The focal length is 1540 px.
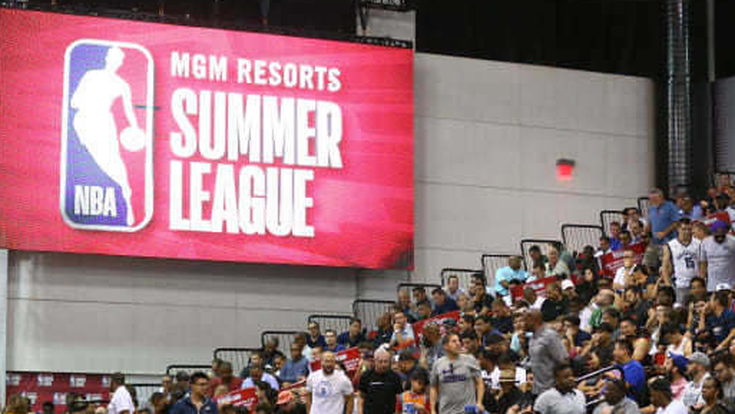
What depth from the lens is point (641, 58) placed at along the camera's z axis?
2833 cm

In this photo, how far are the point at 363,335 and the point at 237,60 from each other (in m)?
4.96

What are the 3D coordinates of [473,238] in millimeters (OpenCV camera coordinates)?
(1822, 542, 26387)

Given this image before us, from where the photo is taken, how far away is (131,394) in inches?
786

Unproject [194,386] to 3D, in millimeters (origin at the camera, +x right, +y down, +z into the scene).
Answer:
(-1929, 1994, 17177)

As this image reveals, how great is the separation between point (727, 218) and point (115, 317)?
31.5 ft

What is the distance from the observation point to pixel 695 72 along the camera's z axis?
2775 cm

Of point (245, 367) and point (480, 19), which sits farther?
point (480, 19)

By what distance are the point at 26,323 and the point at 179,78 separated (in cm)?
448

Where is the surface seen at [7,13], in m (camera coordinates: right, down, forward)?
(-5.42, -2.91, 23.41)

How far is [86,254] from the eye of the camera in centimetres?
2414

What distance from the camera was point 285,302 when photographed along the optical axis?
2525 cm

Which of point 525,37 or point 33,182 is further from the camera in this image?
point 525,37

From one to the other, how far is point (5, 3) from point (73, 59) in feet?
4.28

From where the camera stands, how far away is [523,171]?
26.9 metres

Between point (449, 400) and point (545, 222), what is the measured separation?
12.6 meters

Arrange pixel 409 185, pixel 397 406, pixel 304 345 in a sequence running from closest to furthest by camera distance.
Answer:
pixel 397 406
pixel 304 345
pixel 409 185

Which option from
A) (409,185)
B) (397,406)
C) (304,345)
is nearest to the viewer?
(397,406)

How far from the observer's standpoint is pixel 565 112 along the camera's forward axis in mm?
27294

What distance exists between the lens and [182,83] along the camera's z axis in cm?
2437

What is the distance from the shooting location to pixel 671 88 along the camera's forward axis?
86.3ft

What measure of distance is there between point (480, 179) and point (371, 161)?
95.1 inches
